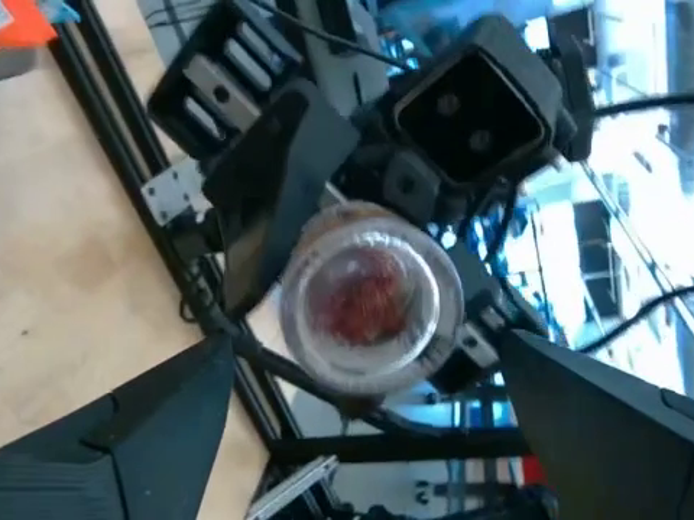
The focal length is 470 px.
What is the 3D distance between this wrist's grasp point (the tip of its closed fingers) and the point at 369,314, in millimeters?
8

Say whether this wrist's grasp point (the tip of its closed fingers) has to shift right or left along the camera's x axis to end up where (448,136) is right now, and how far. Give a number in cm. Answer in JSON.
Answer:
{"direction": "right", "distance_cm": 3.6}

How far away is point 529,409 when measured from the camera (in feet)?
0.315

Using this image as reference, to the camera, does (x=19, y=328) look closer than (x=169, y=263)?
Yes

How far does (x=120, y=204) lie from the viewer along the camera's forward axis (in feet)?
1.651

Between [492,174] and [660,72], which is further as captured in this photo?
[660,72]

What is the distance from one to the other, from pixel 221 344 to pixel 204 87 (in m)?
0.112

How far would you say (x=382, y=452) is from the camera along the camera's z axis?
2.107 ft

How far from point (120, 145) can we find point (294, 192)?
1.444ft

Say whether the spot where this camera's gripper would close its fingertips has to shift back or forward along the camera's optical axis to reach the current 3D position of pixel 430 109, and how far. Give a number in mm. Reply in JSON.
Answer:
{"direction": "forward", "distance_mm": 74}

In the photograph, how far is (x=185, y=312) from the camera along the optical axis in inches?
22.62

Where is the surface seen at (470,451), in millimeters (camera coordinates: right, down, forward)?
(158, 246, 606)

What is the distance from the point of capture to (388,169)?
0.187 m

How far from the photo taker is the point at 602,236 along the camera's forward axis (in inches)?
161.51

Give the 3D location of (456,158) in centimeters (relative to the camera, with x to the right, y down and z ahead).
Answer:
(4.4, -4.1, 19.3)

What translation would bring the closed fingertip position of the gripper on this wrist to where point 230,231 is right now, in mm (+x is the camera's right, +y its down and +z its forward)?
(-44, -30, 48)

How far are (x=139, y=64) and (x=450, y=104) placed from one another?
518 millimetres

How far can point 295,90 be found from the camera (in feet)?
0.503

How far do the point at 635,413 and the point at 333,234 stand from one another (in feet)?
0.215

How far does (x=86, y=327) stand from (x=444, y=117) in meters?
0.401

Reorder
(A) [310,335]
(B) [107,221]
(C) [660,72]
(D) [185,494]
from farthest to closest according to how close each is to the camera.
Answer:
1. (C) [660,72]
2. (B) [107,221]
3. (A) [310,335]
4. (D) [185,494]

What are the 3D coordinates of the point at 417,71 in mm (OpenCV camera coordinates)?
(27, -74, 185)

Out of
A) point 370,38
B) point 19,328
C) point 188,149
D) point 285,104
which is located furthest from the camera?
point 370,38

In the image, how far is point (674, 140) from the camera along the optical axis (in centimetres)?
370.1

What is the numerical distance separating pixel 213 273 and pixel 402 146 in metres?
0.459

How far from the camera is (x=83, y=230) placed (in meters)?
0.452

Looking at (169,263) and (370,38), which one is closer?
(169,263)
